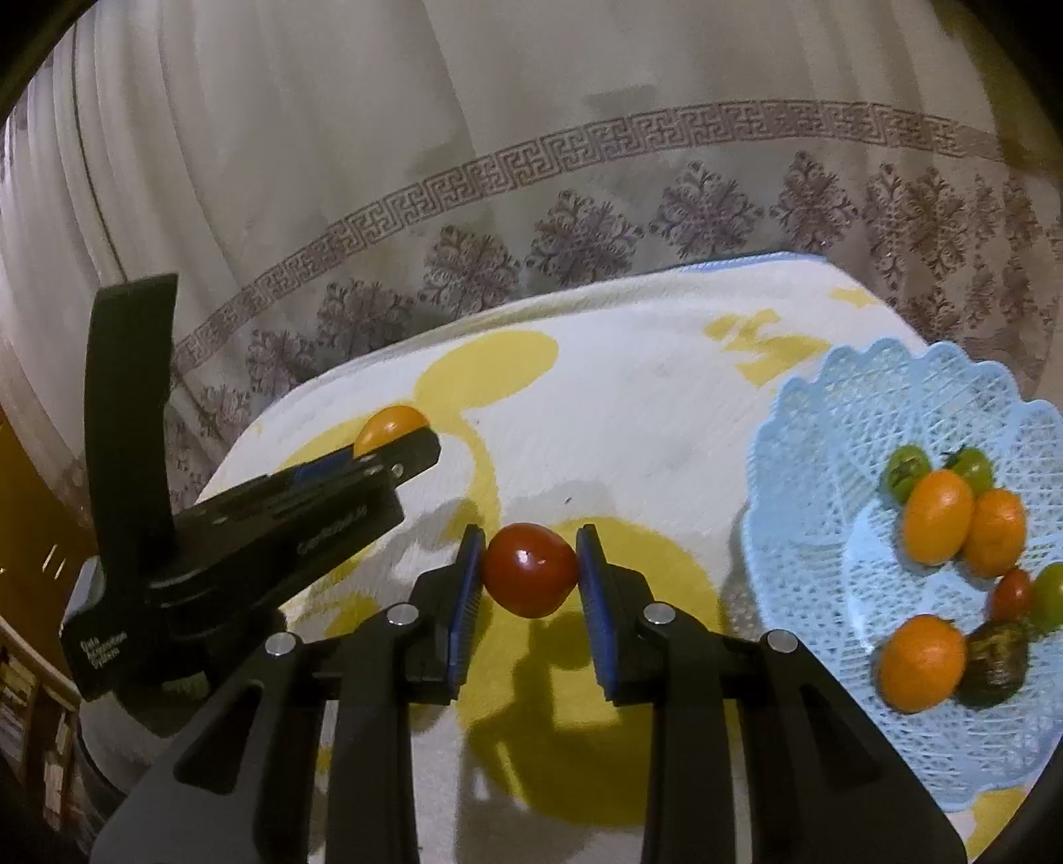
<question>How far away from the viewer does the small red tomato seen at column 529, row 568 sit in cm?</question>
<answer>~10.8 cm</answer>
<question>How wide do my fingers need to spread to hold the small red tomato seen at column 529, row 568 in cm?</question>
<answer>~2.7 cm</answer>
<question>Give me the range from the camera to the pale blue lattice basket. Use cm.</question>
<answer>~12.8 cm</answer>
